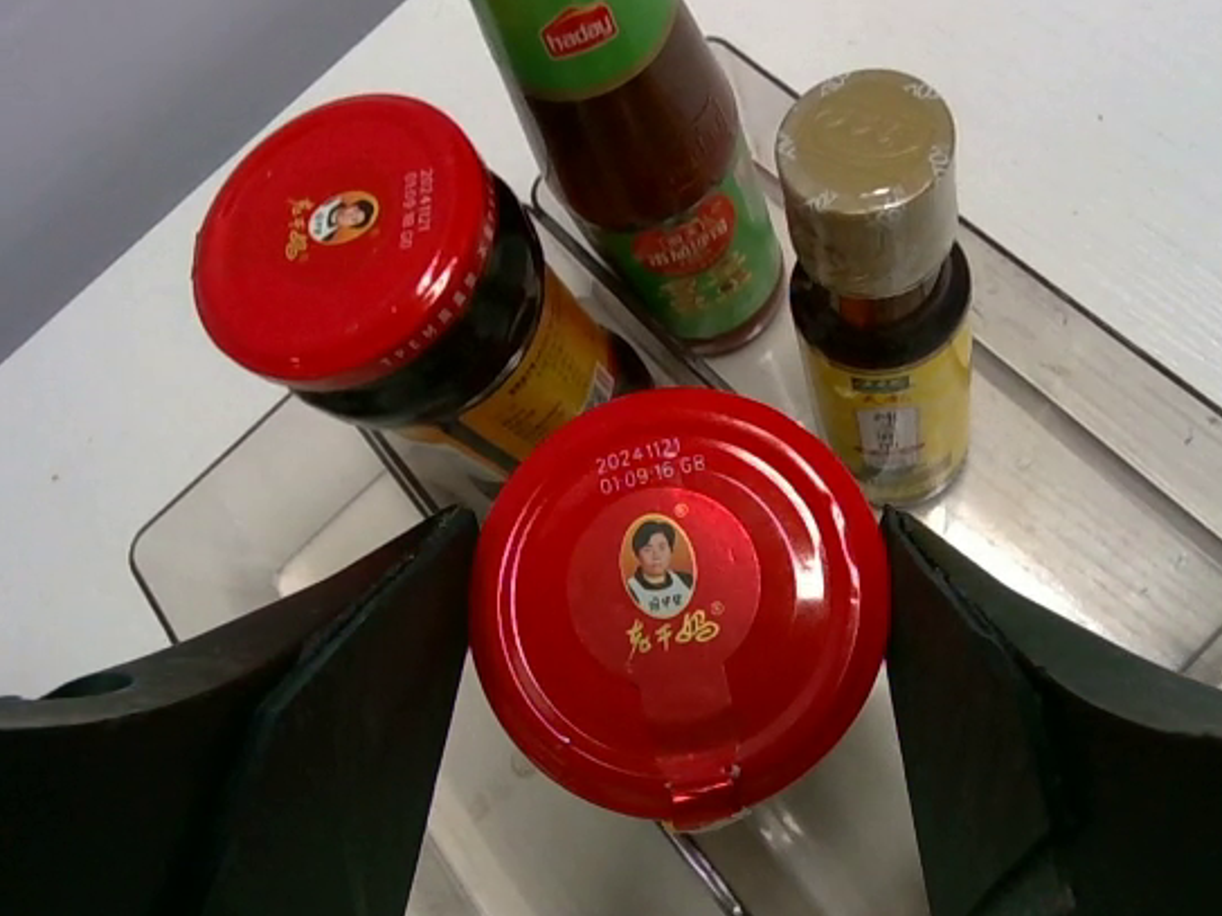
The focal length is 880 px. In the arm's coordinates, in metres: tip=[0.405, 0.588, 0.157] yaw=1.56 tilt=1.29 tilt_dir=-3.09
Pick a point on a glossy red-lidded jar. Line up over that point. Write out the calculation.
Glossy red-lidded jar: pixel (683, 590)
Spot straight below the gripper: (679, 532)
Gap right in the picture ~ 0.007 m
Gap up in the picture ~ -0.016 m
Picture right, in the arm's axes = (cos(yaw), sin(yaw)) = (cos(1.56), sin(1.56)) = (0.011, 1.000)
Picture up, in the arm's axes = (-sin(yaw), cos(yaw)) = (-1.000, 0.011)
Move = gap right * picture right + gap up * picture up = 0.007 * (0.011, 1.000) + (-0.016) * (-1.000, 0.011) = (0.016, 0.007) m
Target = tip + move = (0.405, 0.588) + (0.016, 0.007) = (0.421, 0.595) m
Distance to move = sqrt(0.016**2 + 0.007**2) = 0.017 m
Lined up to begin with (within 0.02 m)? 0.017 < 0.02, so yes
